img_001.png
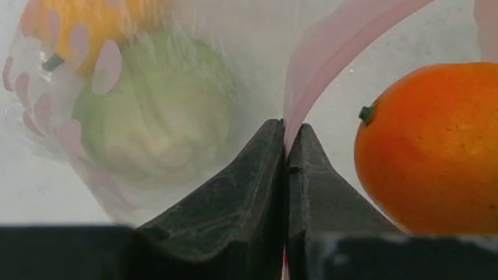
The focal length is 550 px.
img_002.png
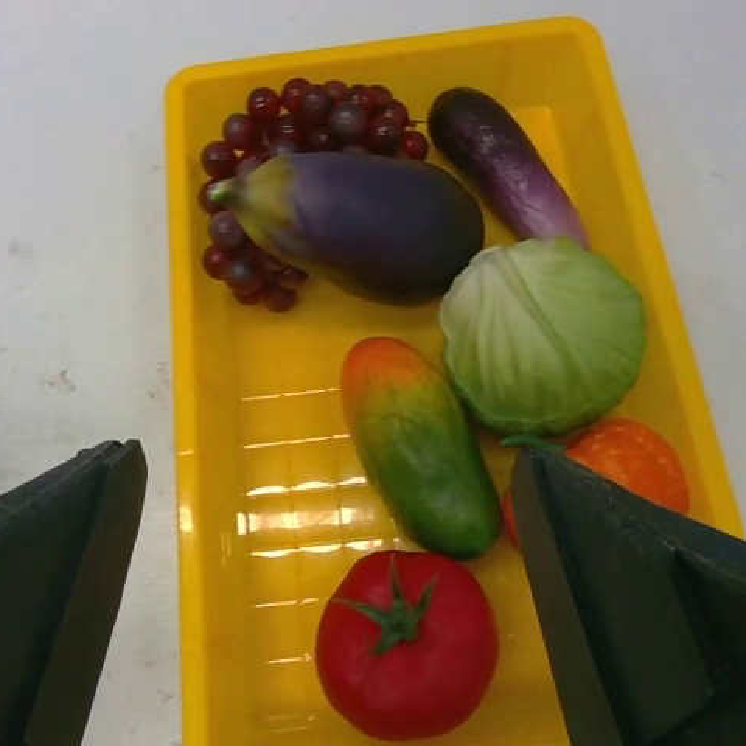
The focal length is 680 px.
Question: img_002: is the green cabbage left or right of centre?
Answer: Right.

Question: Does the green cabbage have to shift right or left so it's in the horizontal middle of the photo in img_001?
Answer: Right.

